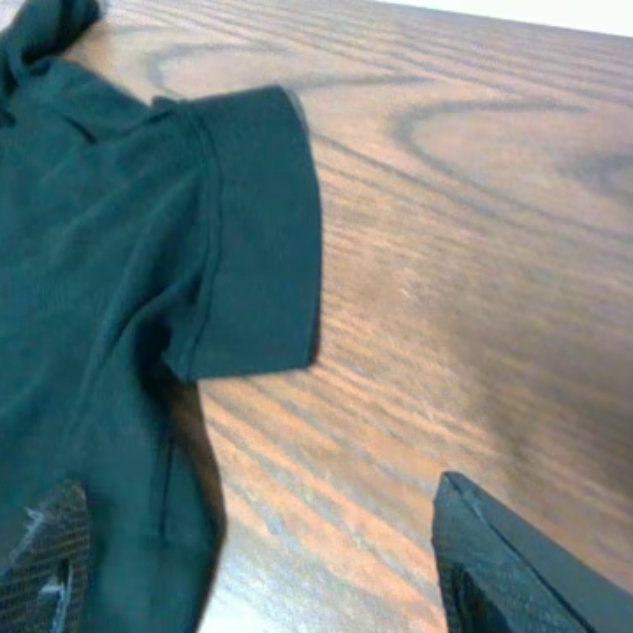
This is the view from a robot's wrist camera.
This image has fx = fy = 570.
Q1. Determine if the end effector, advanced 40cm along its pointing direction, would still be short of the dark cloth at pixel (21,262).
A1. nope

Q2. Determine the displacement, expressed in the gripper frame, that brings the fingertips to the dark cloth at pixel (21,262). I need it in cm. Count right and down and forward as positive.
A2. -15.7, 5.5, 28.4

